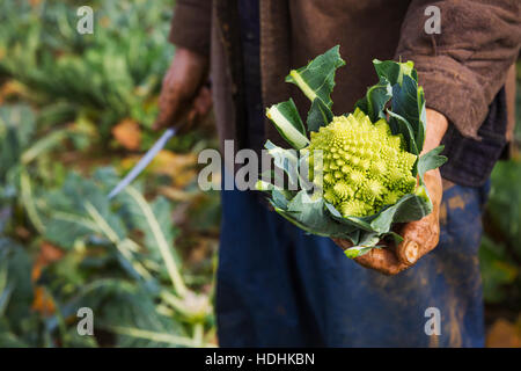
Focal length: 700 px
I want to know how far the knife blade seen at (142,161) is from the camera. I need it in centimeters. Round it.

109 centimeters

